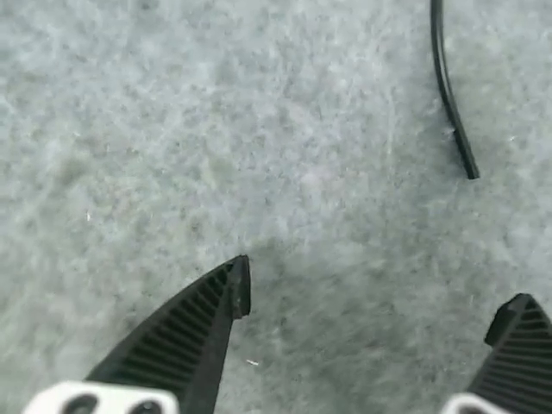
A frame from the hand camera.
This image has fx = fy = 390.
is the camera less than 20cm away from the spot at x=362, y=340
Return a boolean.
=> True
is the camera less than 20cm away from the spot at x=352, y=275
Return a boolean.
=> True
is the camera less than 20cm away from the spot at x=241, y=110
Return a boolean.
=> True
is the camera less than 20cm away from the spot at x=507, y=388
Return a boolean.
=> True
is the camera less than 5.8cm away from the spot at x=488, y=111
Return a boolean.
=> False
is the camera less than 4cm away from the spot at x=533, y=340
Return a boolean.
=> False
